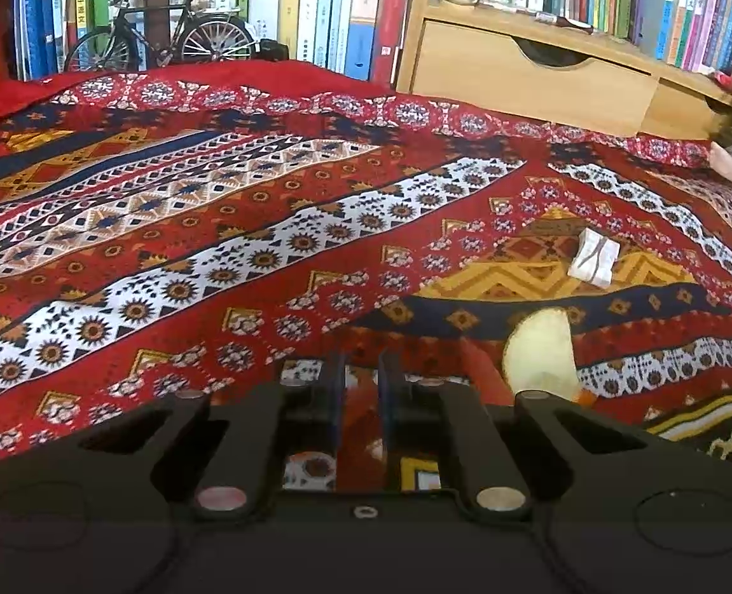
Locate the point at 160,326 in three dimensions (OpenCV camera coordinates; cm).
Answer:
(-9.2, 1.5, 20.1)

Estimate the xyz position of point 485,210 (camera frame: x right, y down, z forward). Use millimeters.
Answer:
(77, -55, 298)

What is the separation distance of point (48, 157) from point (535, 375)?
339 mm

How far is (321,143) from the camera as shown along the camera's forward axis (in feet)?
1.064

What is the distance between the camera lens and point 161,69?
0.338 m

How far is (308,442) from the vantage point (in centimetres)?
9.8

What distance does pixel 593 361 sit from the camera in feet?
0.726

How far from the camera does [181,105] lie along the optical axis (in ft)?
1.120

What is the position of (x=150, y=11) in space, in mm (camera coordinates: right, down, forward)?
(-189, -243, 327)

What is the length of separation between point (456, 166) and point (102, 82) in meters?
0.294

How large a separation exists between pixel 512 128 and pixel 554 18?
126 millimetres

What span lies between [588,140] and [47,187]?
44.3cm

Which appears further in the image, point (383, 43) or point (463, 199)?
point (383, 43)

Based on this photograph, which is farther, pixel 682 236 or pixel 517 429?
pixel 682 236

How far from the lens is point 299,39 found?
388 mm

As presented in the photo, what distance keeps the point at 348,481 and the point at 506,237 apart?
179mm

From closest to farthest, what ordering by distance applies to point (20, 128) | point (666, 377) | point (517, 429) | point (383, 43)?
1. point (517, 429)
2. point (666, 377)
3. point (20, 128)
4. point (383, 43)

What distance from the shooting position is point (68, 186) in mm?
255

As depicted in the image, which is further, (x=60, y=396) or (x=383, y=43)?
(x=383, y=43)

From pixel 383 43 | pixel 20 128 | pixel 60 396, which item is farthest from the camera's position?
pixel 383 43

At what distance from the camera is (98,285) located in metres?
0.209

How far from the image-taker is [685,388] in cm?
21.5

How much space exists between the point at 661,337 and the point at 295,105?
12.40 inches
